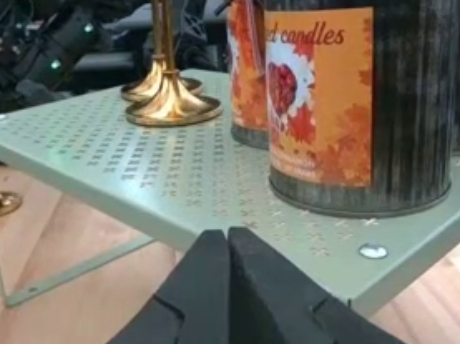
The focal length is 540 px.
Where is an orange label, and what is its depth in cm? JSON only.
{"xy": [321, 49], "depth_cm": 17.1}
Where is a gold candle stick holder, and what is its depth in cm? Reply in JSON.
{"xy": [4, 200], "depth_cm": 63.3}
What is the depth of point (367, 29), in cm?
16.4
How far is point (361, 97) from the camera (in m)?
0.172
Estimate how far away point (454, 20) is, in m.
0.174
